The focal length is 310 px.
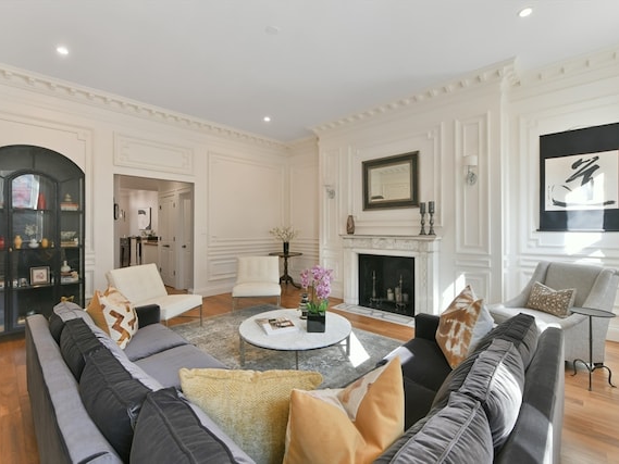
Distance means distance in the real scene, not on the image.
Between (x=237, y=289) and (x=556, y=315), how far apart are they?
11.4ft

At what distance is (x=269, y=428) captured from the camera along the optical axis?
0.89m

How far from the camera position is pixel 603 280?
267cm

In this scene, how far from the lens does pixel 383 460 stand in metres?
0.68

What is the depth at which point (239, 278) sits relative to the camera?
460 centimetres

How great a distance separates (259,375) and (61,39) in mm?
3651

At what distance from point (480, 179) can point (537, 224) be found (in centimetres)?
83

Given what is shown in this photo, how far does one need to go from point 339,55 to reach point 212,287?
4167 millimetres

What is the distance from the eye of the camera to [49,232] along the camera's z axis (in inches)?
141

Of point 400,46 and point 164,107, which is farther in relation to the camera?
point 164,107

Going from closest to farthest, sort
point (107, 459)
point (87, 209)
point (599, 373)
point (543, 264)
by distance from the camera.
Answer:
point (107, 459)
point (599, 373)
point (543, 264)
point (87, 209)

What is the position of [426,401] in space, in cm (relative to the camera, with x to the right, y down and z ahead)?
(57, 82, 150)

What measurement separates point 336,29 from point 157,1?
1.50 meters

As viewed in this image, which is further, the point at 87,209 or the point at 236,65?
the point at 87,209

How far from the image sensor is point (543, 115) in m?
3.62

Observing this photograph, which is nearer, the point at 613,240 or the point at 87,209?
the point at 613,240

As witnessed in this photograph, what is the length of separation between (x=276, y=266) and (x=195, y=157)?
2.36m

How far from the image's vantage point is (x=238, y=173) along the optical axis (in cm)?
582

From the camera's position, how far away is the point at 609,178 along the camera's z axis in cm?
327

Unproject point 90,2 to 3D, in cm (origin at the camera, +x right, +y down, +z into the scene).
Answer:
(-173, -181, 238)

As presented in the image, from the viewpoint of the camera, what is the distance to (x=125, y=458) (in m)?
0.83

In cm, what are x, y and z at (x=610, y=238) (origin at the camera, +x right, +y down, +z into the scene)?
(314, 7, 327)

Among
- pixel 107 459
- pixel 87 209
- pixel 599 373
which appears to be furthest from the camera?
pixel 87 209
